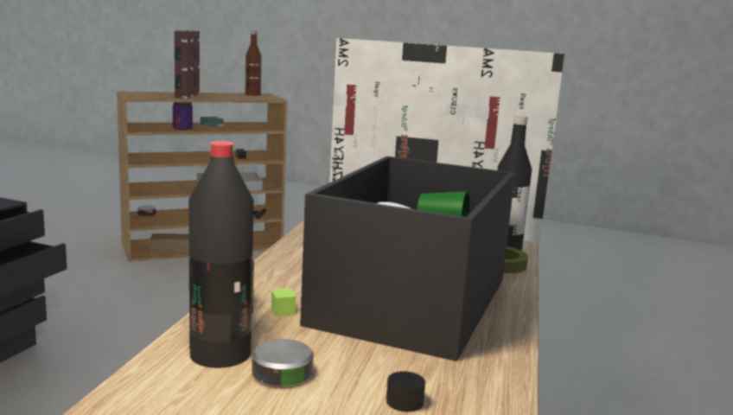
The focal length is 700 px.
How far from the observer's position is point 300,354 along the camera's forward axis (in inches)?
37.64

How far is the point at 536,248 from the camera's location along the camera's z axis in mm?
1601

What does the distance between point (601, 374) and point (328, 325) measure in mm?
1545

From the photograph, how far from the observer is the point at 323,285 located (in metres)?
1.091

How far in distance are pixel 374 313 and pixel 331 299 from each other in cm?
7.3

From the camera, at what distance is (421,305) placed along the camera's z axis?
3.405 ft

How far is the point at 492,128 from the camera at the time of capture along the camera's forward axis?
1805 mm

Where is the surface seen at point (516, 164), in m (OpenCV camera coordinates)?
(0.327, -0.093, 1.518)

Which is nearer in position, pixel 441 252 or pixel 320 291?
pixel 441 252

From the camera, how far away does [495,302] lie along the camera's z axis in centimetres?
127.2

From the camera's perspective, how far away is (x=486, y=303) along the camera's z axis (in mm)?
1223

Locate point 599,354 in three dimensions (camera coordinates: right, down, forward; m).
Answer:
(0.834, 0.524, 2.490)

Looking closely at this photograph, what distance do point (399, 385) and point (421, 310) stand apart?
16.6cm

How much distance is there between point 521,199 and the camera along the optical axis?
1536mm

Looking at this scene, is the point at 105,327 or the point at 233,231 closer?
the point at 233,231

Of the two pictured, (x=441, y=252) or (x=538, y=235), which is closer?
(x=441, y=252)

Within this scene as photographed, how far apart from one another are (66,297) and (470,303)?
82.22 inches
